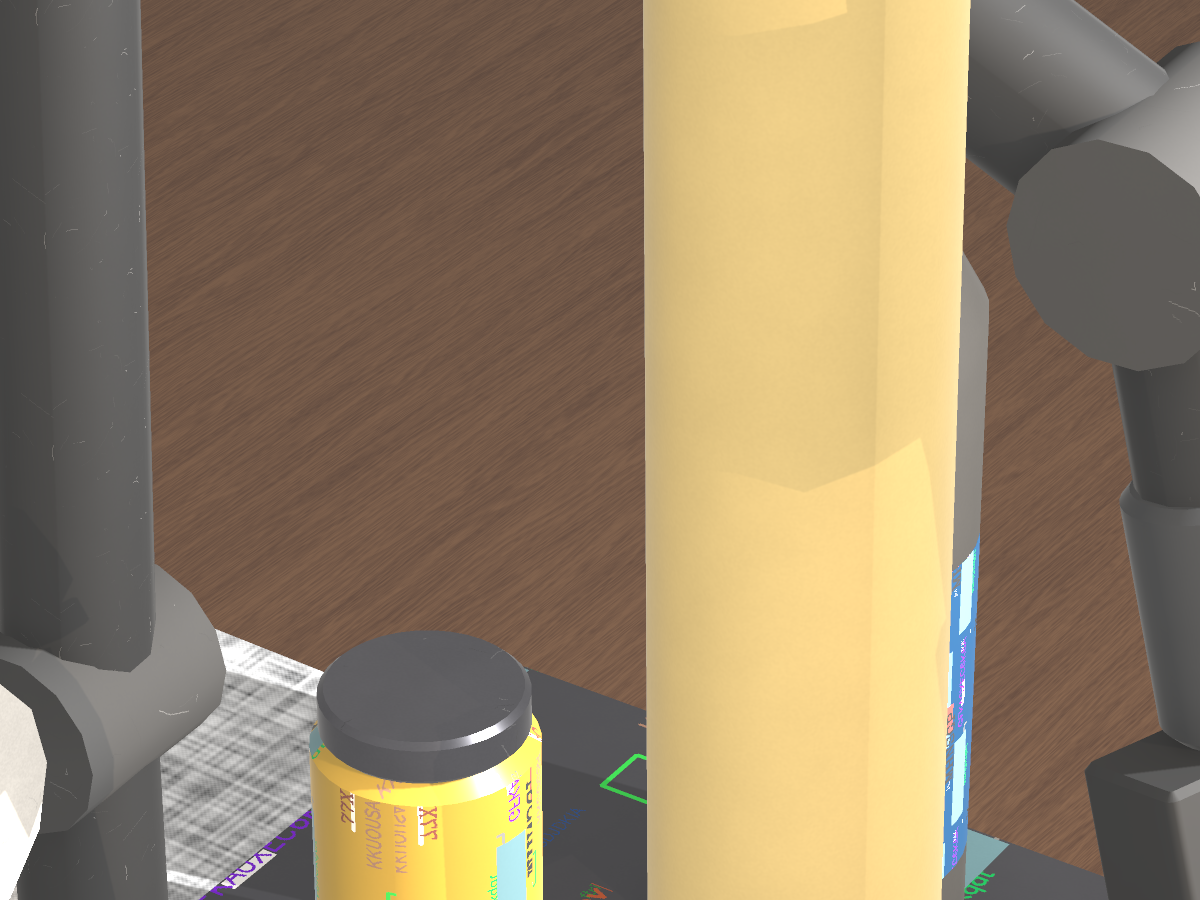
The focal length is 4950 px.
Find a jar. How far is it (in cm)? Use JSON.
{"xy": [426, 773], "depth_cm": 148.1}
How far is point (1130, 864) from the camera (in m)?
1.22
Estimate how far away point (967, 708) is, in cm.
154.1
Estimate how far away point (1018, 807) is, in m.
2.82
